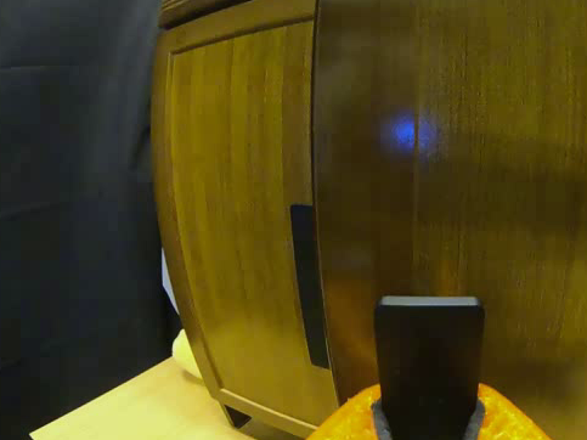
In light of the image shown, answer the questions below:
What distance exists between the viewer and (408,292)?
0.485 feet

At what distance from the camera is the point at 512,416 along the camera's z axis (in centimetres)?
9.1

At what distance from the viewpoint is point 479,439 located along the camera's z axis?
84 mm

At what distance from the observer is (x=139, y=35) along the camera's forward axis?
34.65 inches

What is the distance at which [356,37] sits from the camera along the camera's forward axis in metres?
0.132

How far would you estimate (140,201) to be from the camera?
947 millimetres

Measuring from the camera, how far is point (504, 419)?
0.297ft

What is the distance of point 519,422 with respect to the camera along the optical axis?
0.087 metres

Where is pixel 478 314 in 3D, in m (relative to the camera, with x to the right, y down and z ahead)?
(0.051, 0.031, 0.099)

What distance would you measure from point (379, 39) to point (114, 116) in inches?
36.73

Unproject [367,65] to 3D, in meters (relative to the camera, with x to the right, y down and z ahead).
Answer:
(0.024, -0.065, 0.133)

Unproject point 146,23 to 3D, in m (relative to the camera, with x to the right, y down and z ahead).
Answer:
(-0.456, -0.574, 0.883)

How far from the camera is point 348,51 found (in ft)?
0.443
